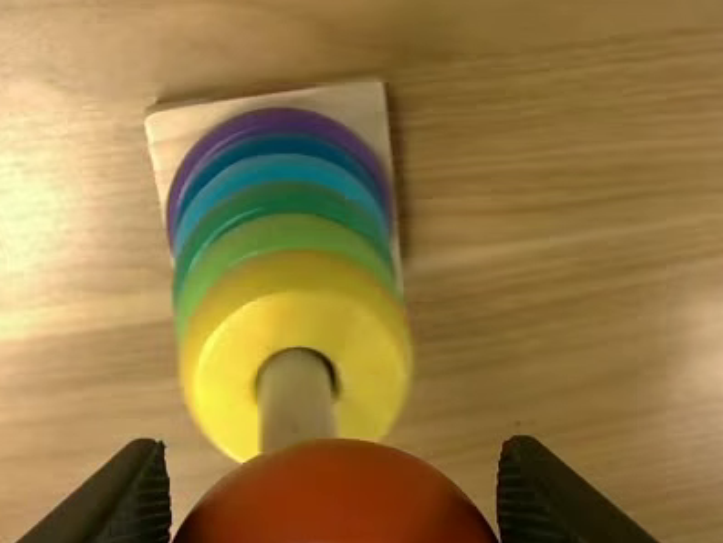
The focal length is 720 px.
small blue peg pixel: Small blue peg not visible
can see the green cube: Nope
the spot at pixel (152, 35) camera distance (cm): 24.6
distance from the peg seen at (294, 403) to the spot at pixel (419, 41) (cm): 17.2
